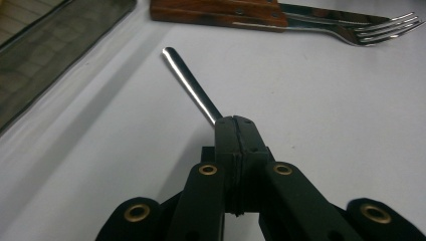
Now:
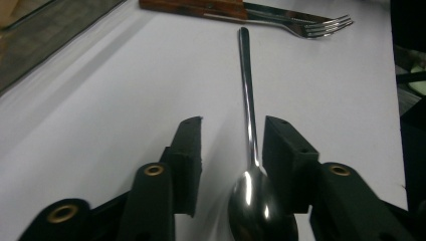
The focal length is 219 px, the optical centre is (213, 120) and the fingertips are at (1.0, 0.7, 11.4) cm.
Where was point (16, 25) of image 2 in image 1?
out of view
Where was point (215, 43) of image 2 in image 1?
[251, 61]
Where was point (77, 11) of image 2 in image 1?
[72, 30]
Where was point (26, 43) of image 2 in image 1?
[4, 84]
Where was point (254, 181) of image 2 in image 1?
out of view
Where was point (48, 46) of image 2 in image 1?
[34, 85]
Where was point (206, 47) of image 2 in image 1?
[241, 68]
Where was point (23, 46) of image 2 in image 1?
[0, 89]
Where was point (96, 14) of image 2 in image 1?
[97, 32]
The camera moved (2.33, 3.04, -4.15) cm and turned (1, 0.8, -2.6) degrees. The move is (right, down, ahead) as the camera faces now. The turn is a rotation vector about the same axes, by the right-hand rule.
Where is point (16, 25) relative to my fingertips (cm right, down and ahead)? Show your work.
In image 1: out of view, so can't triangulate
Estimated depth ~ 12.2 cm
Right of the camera = (x - centre x) * depth / focal length = (16 - 213) * 12.2 / 219 = -11.0 cm
Down from the camera = (y - centre y) * depth / focal length = (25 - 120) * 12.2 / 219 = -5.3 cm
From the fingertips = (right, down, depth) - fingertips = (-11.0, -5.3, 12.2) - (1.0, 0.7, 11.4) = (-12.0, -6.0, 0.8) cm
Is that point where the fingertips would close? no
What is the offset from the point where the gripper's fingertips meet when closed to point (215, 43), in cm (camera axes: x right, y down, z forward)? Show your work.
In image 1: (251, 61)
Lens distortion: small
With the camera's turn undone = (251, 61) rotated by (-1, -0.8, 2.6) degrees = (250, 67)
Parallax in x = 250 - 215 = 35 px
Pixels from centre = 250 - 213 = 37 px
Depth = (focal length * move right - pixels from centre * move ahead) / parallax = (219 * 2.33 - 37 * (-4.15)) / 35 = (510.27 - (-153.55)) / 35 = 663.82 / 35 = 19.0 cm
Right of the camera = (x - centre x) * depth / focal length = (215 - 213) * 19.0 / 219 = 0.2 cm
Down from the camera = (y - centre y) * depth / focal length = (43 - 120) * 19.0 / 219 = -6.7 cm
From the fingertips = (right, down, depth) - fingertips = (0.2, -6.7, 19.0) - (1.0, 0.7, 11.4) = (-0.8, -7.4, 7.6) cm
Is that point where the fingertips would close? no
